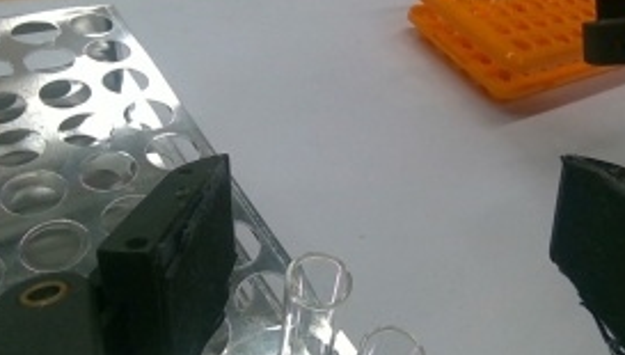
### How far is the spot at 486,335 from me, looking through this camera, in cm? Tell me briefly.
Looks like 23.5 centimetres.

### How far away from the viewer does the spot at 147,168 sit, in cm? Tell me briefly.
Roughly 17.9 centimetres from the viewpoint.

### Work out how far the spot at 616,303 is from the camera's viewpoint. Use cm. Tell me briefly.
Maybe 8.7 centimetres.

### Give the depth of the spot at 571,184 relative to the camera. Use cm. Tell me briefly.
Its depth is about 10.3 centimetres.

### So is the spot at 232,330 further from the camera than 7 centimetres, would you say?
Yes

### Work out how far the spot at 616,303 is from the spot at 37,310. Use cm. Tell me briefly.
Estimated: 9.3 centimetres.

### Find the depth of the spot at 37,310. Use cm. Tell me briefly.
Its depth is about 6.2 centimetres.

